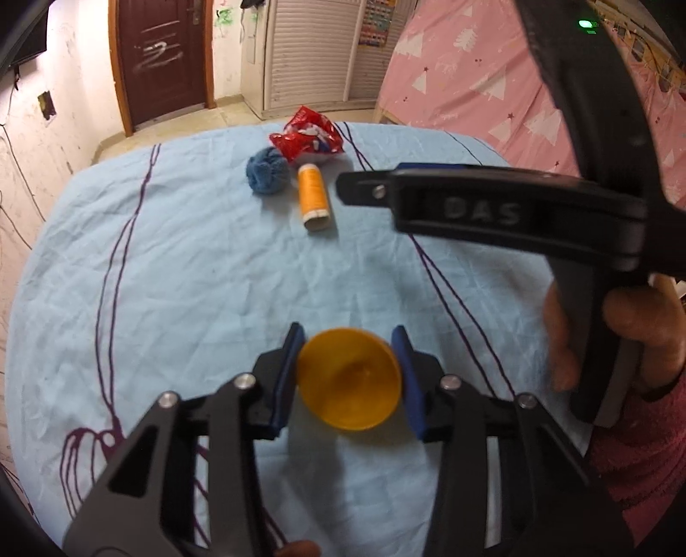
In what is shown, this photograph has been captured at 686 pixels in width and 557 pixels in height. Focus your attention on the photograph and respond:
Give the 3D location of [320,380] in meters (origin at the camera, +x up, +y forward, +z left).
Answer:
(-0.044, 0.100, 0.011)

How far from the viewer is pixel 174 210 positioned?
6.32 inches

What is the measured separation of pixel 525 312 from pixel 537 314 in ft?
0.047

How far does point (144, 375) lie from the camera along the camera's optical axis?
9.6 cm

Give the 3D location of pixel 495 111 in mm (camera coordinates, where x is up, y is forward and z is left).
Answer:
(842, 1043, -784)

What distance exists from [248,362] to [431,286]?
4.49 inches

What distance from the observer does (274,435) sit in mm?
65

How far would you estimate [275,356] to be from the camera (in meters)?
0.093

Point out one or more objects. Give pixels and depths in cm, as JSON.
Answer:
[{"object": "orange cup", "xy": [350, 378], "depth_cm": 10.0}]

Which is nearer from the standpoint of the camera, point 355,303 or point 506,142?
point 355,303

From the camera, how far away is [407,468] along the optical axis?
94 mm

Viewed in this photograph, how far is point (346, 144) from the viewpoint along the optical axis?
0.797 ft

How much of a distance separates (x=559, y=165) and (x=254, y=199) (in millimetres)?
1362

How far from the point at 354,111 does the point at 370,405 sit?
2.490 metres

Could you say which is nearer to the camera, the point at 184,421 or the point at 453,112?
the point at 184,421

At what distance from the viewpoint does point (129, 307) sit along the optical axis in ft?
0.372

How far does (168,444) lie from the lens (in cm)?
4.6

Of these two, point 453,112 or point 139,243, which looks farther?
point 453,112
